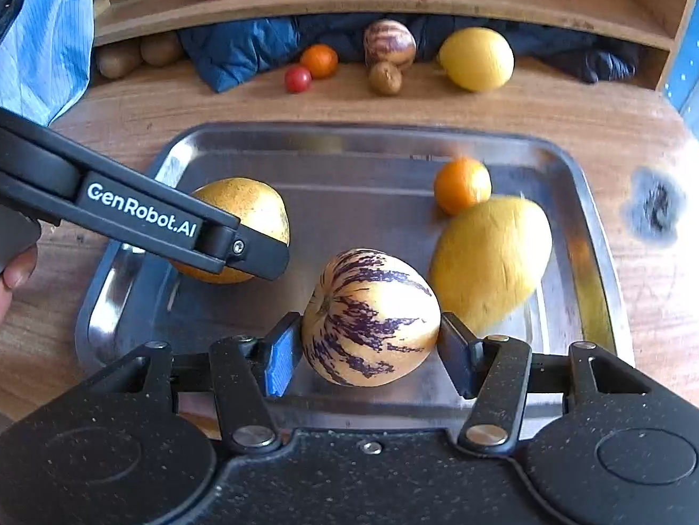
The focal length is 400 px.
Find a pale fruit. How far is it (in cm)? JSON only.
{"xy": [491, 253], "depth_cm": 16.5}
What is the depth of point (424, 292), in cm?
12.7
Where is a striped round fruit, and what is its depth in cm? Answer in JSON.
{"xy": [370, 325], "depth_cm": 11.6}
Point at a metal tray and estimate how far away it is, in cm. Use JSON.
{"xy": [353, 186], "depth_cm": 25.4}
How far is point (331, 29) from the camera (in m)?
0.34
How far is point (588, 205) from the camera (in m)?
0.22
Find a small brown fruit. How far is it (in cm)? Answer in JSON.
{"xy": [385, 78], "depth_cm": 30.5}
